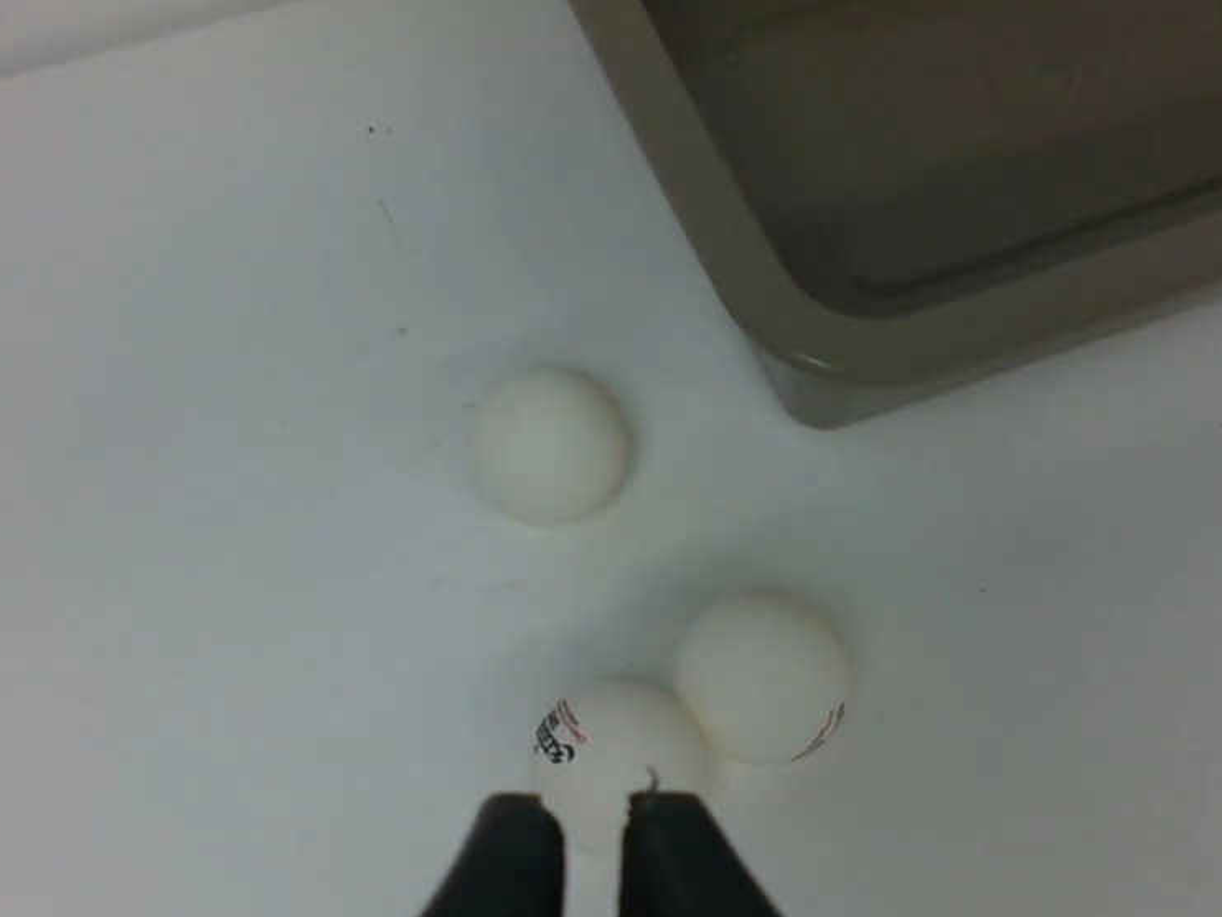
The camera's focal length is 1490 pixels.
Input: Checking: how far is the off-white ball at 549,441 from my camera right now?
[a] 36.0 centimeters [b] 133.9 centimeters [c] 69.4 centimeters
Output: [a]
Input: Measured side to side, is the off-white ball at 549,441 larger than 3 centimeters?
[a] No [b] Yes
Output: [b]
